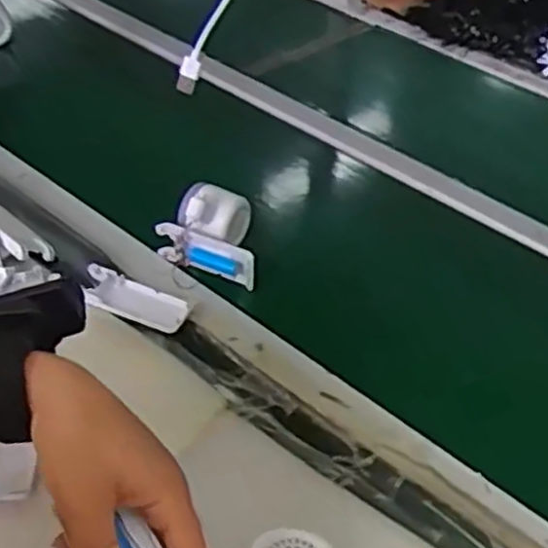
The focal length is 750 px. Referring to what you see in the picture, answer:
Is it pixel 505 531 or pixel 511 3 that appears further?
pixel 511 3

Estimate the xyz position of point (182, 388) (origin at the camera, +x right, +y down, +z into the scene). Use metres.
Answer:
(-0.073, 0.093, 0.612)

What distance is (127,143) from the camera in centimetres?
128.2

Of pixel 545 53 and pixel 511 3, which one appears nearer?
pixel 545 53

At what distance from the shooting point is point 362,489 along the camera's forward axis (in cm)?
55.8

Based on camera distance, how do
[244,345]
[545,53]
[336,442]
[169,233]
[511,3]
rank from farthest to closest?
[511,3], [545,53], [169,233], [244,345], [336,442]

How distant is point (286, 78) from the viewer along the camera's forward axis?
4.072 feet

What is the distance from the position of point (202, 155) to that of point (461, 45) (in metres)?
0.462

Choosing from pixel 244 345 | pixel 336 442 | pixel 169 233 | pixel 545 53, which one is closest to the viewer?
pixel 336 442

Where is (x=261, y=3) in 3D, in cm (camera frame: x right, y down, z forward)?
(-2.0, -45.9, 130.3)

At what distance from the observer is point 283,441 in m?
0.586

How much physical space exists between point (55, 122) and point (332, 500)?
88.8cm

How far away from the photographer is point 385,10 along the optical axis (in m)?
1.244

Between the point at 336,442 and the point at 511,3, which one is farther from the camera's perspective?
the point at 511,3

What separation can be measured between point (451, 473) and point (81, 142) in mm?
914

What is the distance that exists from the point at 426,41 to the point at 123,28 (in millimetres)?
459

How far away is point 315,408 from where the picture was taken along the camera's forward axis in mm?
617

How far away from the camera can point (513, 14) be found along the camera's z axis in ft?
4.136

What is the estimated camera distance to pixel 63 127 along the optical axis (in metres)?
1.253

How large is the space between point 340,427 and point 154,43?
2.497 ft

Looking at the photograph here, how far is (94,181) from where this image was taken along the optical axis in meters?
1.345

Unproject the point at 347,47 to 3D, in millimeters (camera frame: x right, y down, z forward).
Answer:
(116, -356, 1194)

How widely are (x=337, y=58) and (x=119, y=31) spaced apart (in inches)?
13.13
